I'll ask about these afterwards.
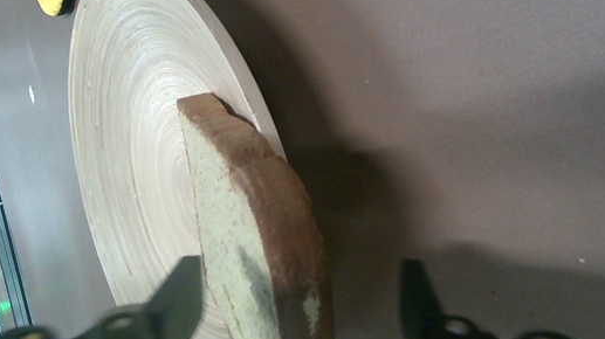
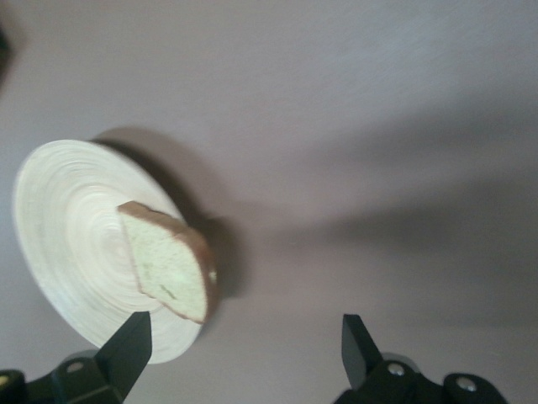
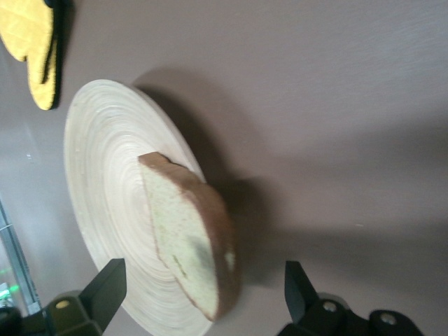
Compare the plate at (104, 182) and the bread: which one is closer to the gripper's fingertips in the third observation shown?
bread
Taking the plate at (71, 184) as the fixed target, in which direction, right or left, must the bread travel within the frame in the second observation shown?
left
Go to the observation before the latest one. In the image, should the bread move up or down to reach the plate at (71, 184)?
up
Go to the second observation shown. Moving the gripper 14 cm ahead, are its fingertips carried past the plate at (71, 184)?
no
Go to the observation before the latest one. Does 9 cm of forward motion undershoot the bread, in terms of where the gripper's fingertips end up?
yes
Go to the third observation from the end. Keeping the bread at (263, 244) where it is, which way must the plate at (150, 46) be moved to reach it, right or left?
right
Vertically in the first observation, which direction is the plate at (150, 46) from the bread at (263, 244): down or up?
up
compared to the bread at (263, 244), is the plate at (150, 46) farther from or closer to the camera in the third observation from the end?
farther
